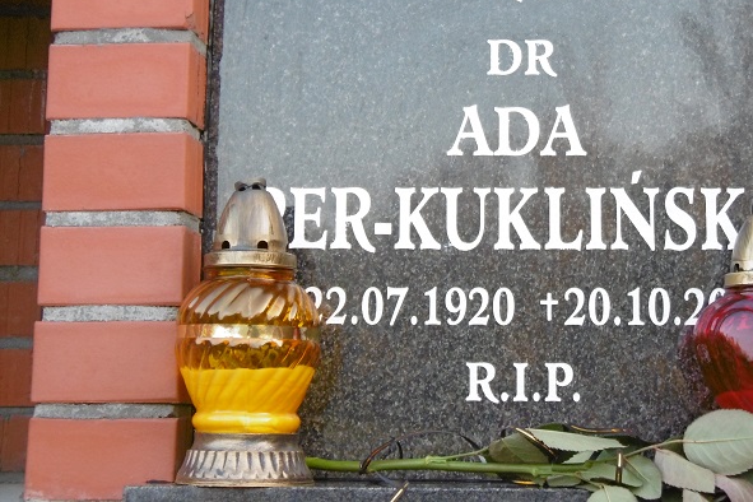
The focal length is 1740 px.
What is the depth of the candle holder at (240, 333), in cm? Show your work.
Opposite edges: (247, 182), (247, 486)
Real size ~ 24.7 cm
Size in the image = 486 - 182 = 304 px
Distance from the camera = focal length * real size / size in the image = 1740 * 24.7 / 304 = 141.4 cm
